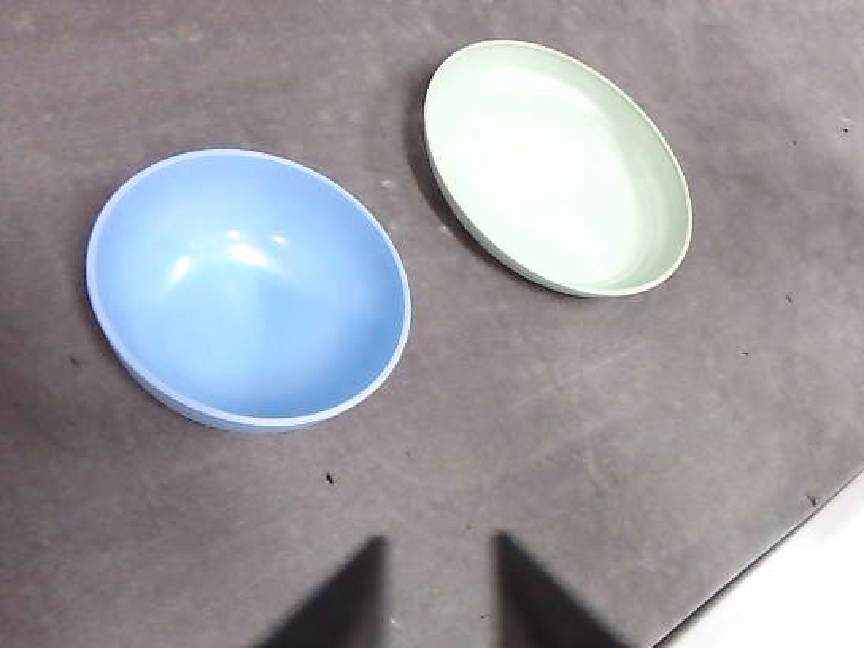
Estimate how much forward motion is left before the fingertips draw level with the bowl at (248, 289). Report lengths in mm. ~243 millimetres
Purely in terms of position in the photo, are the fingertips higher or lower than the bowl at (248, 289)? lower
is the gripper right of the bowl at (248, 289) yes
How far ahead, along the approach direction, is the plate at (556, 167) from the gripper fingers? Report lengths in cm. ~40.9 centimetres
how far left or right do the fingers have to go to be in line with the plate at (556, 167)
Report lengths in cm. right by 7.7 centimetres
